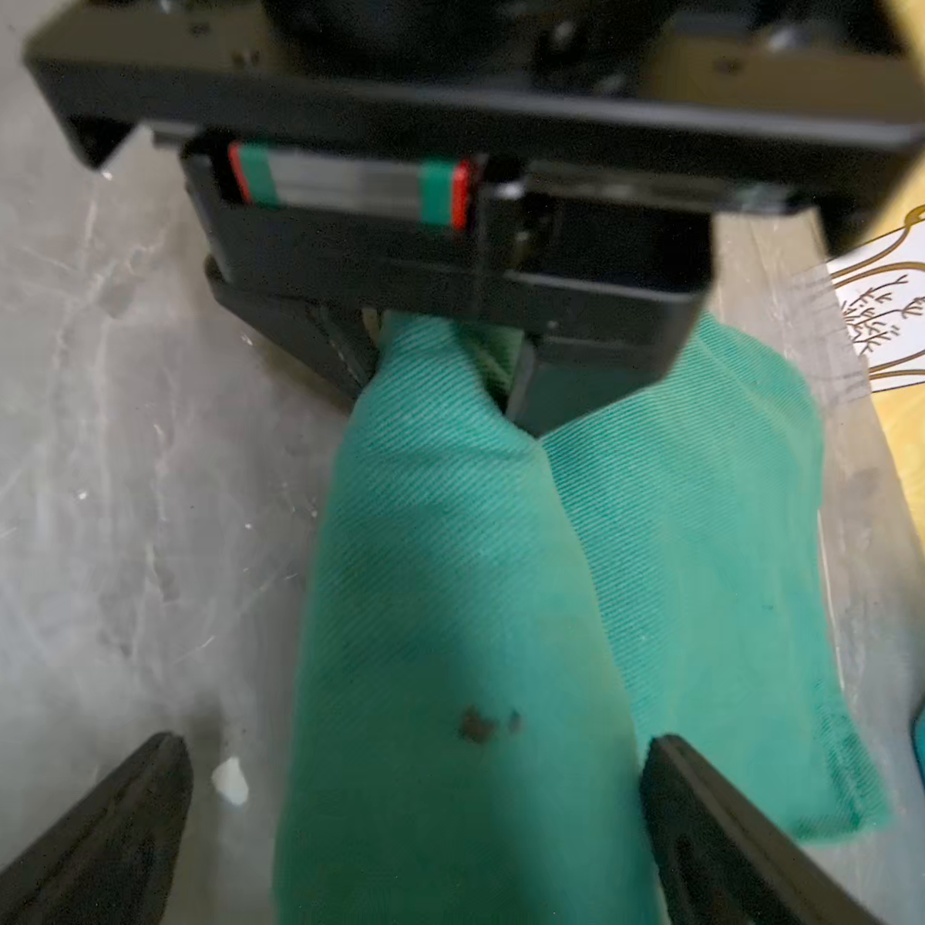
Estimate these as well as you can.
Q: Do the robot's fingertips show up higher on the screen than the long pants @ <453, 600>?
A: No.
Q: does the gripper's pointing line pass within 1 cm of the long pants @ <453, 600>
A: No.
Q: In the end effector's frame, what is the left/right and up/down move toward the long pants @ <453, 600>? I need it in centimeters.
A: 0.9 cm to the right / 2.5 cm up.
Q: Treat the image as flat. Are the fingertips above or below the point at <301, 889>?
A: Above.
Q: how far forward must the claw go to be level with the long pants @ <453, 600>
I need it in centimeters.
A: 1.1 cm.
